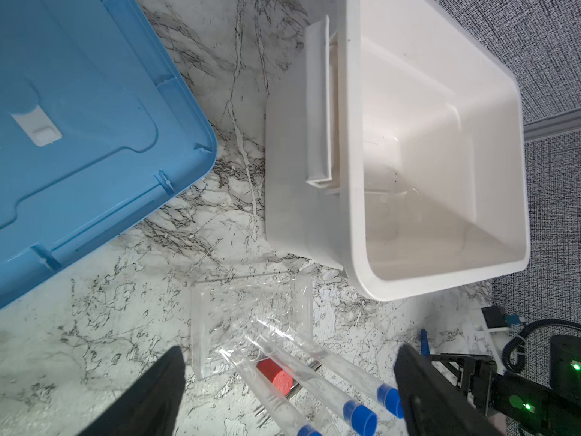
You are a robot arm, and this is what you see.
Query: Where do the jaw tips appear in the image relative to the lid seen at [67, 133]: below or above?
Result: In the image, the jaw tips are below the lid seen at [67, 133].
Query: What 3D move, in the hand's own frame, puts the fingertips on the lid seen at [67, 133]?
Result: 18.3 centimetres to the left, 5.2 centimetres up and 15.8 centimetres forward, relative to the hand.
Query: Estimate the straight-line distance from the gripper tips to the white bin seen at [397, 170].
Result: 43.5 centimetres, roughly.
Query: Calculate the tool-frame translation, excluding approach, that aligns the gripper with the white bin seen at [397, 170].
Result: To line the gripper up with the white bin seen at [397, 170] in its own frame, it should move 20.4 centimetres to the right and 4.8 centimetres down.
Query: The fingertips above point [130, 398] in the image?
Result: Yes.
